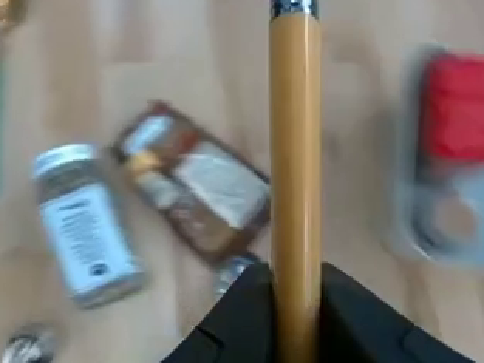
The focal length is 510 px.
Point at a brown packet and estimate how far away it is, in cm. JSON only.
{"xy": [197, 183], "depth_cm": 36.4}
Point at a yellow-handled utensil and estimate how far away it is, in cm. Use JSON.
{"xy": [294, 162], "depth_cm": 8.7}
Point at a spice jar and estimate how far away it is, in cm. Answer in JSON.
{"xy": [85, 224], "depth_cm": 32.6}
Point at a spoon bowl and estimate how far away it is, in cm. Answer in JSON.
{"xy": [25, 356], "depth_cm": 33.6}
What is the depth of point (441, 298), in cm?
36.5
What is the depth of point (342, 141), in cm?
38.5
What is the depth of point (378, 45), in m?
0.399
